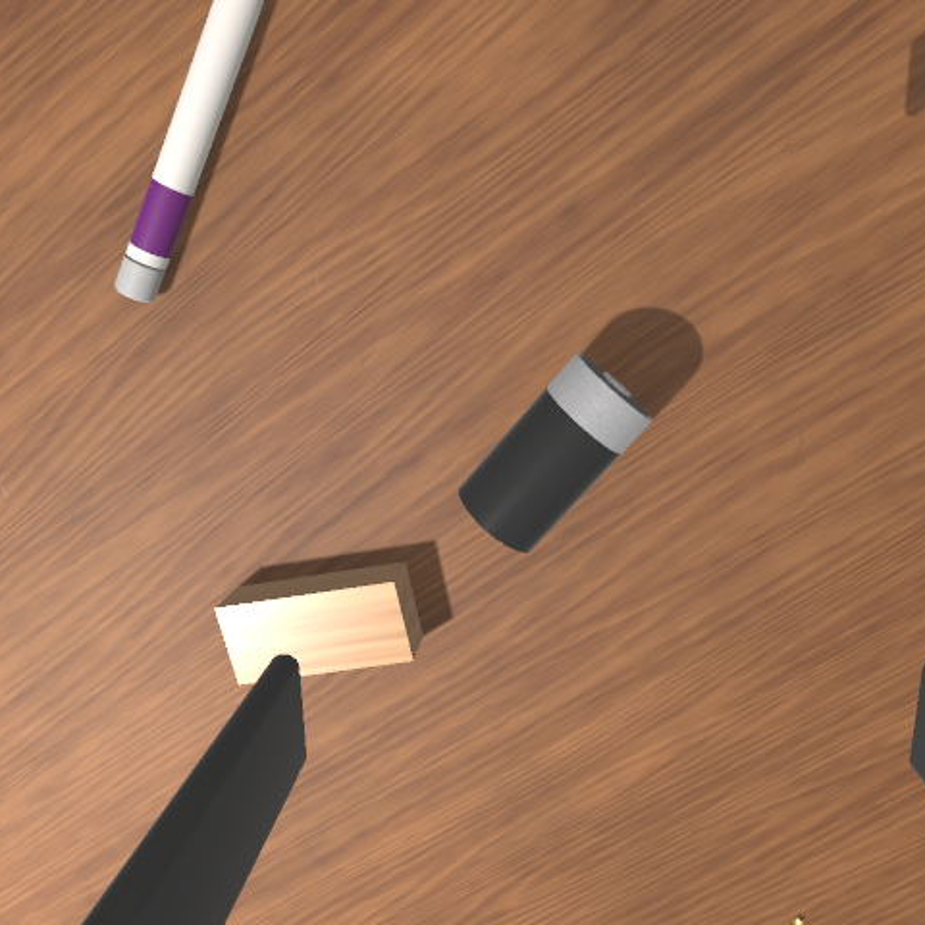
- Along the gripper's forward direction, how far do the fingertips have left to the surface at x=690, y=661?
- Approximately 16.3 cm.
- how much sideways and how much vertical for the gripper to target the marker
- 11.9 cm to the left and 10.0 cm up should do it.
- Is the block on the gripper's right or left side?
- Left for the block.
